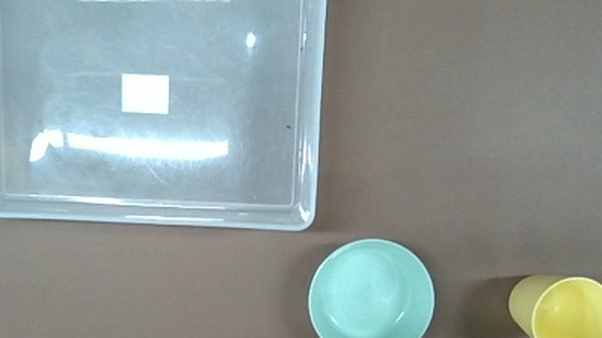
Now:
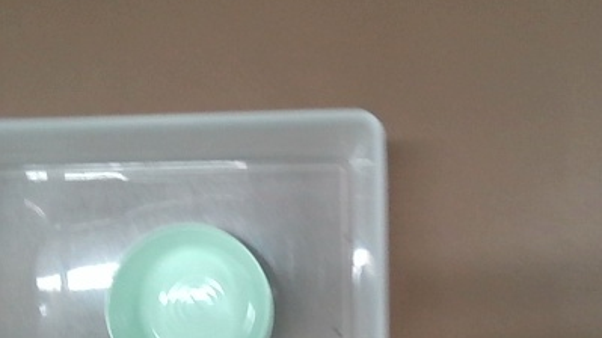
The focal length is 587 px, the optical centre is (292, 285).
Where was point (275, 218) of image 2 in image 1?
[244, 29]
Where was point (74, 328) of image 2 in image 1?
[74, 113]
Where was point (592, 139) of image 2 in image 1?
out of view
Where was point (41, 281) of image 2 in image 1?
[47, 71]
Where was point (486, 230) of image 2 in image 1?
[416, 51]
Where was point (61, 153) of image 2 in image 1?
out of view
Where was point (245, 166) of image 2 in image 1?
out of view
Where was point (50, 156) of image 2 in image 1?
out of view
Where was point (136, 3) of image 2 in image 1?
out of view
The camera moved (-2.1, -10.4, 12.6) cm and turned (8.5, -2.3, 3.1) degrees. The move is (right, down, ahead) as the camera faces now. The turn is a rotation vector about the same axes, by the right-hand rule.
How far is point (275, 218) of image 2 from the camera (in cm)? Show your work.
Match in image 1: (244, 29)
Lens distortion: small
Without the rotation = (244, 29) rotated by (-8.5, 2.3, -3.1) degrees = (259, 130)
Shift in y = 130 - 218 = -88 px
Pixels from centre = 130 - 285 = -155 px
Depth = (focal length * move down - pixels from centre * move ahead) / shift = (587 * (-10.4) - (-155) * 12.6) / (-88) = (-6104.8 - (-1953)) / (-88) = -4151.8 / (-88) = 47.2 cm
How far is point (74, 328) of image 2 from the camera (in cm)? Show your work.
Match in image 1: (74, 113)
Lens distortion: small
Without the rotation = (74, 113) rotated by (-8.5, 2.3, -3.1) degrees = (100, 217)
Shift in y = 217 - 328 = -111 px
Pixels from centre = 217 - 285 = -68 px
Depth = (focal length * move down - pixels from centre * move ahead) / shift = (587 * (-10.4) - (-68) * 12.6) / (-111) = (-6104.8 - (-856.8)) / (-111) = -5248 / (-111) = 47.3 cm
